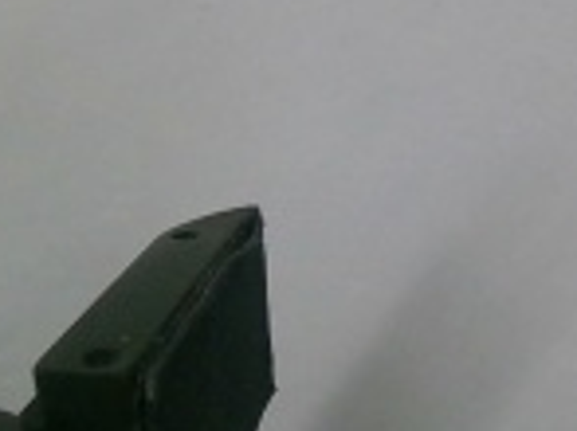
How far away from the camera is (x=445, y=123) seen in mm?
169

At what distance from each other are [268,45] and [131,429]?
11.7cm

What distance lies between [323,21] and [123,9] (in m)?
0.039

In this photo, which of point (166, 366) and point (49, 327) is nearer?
point (166, 366)

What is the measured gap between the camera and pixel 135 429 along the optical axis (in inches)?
2.84

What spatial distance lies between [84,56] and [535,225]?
9.3cm

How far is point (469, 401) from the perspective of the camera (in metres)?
0.148

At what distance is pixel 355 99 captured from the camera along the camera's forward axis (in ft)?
0.563

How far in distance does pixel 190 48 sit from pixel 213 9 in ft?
0.034

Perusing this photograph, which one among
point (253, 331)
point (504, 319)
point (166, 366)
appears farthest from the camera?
point (504, 319)

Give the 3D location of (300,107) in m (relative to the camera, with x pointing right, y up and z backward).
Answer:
(0.003, 0.021, -0.171)

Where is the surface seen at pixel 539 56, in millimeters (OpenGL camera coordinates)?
(53, 34, -175)

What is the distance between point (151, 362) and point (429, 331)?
8.8cm

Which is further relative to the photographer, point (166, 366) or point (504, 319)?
point (504, 319)

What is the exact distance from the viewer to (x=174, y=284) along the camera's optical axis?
0.087 metres

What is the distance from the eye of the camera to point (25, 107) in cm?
17.2

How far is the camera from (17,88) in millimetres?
173

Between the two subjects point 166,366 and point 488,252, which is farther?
point 488,252

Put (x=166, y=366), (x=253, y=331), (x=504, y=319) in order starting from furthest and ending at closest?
(x=504, y=319), (x=253, y=331), (x=166, y=366)

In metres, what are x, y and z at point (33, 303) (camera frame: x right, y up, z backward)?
(-0.042, -0.015, -0.157)

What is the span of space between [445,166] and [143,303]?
0.095 metres

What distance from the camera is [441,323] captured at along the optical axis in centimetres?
15.3

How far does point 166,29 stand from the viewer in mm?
178
